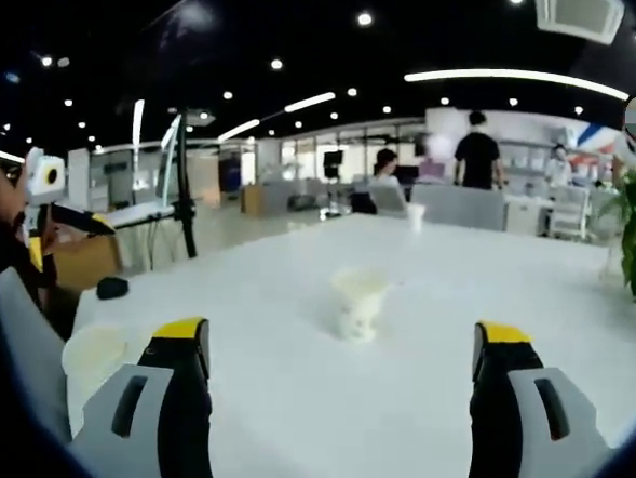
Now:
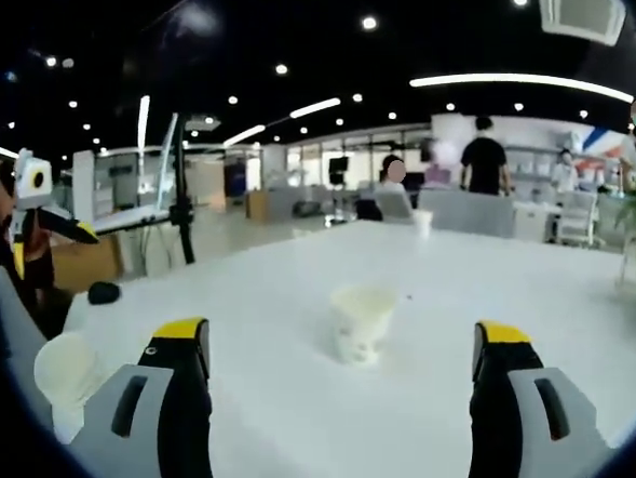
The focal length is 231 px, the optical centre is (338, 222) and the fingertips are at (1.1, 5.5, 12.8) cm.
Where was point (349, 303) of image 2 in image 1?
[348, 286]
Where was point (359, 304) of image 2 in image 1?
[357, 286]
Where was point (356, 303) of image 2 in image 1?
[355, 286]
